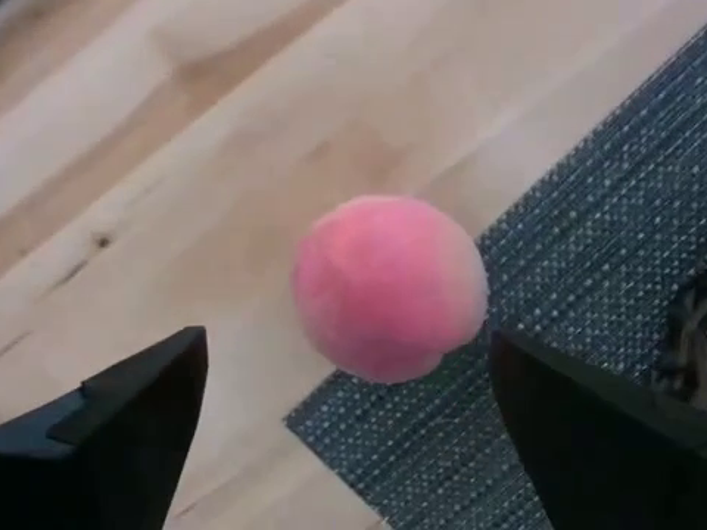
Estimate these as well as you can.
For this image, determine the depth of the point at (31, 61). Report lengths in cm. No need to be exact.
20 centimetres.

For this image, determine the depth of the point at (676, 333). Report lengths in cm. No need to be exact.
23 centimetres.

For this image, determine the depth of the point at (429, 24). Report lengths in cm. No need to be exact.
21 centimetres.

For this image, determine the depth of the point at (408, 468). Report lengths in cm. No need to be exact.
23 centimetres.

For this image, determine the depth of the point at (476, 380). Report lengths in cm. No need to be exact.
23 centimetres.

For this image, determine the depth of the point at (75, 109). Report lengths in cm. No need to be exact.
21 centimetres.

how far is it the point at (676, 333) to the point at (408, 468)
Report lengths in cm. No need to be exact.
14 centimetres.

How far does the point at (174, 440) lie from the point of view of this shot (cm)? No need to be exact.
8 centimetres.

